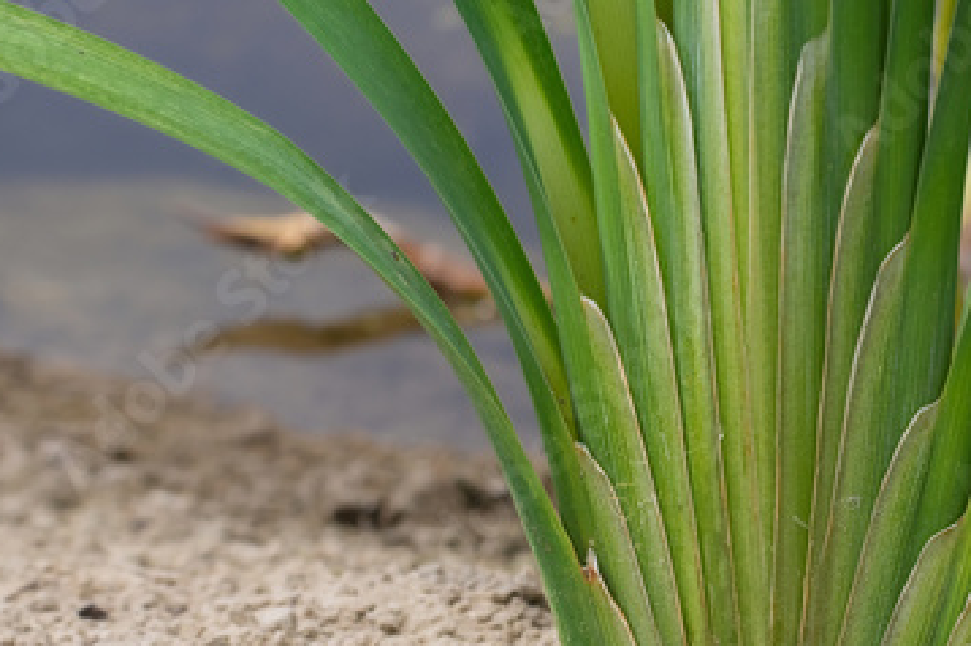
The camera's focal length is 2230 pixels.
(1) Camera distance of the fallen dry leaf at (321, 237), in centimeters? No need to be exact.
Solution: 88 centimeters
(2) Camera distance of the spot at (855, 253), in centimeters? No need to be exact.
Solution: 44 centimeters
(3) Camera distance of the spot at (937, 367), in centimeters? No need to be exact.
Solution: 44 centimeters
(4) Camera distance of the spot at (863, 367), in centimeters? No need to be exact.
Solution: 44 centimeters
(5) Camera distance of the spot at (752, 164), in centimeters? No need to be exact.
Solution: 44 centimeters
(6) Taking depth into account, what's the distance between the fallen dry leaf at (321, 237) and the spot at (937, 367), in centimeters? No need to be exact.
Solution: 47 centimeters
